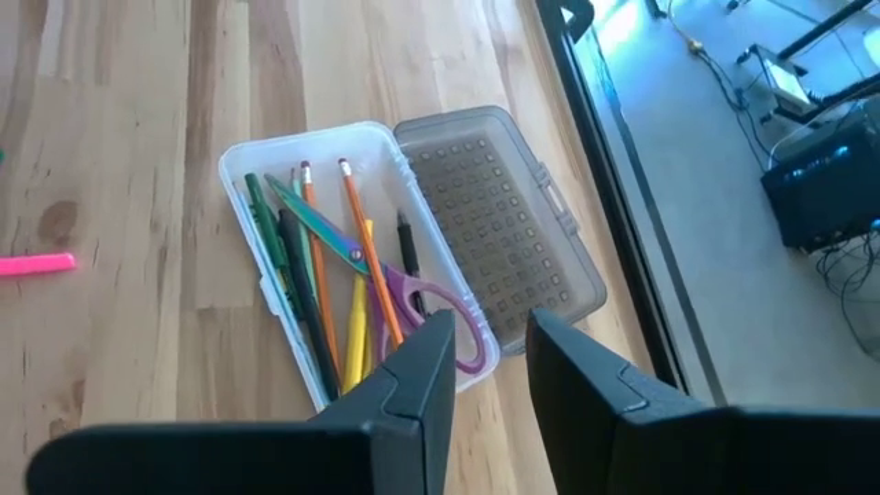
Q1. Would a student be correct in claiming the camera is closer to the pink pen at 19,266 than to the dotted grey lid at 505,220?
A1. Yes.

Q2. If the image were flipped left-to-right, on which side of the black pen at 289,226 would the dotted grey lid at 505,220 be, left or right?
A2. Left.

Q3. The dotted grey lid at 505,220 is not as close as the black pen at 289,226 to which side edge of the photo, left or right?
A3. Left.

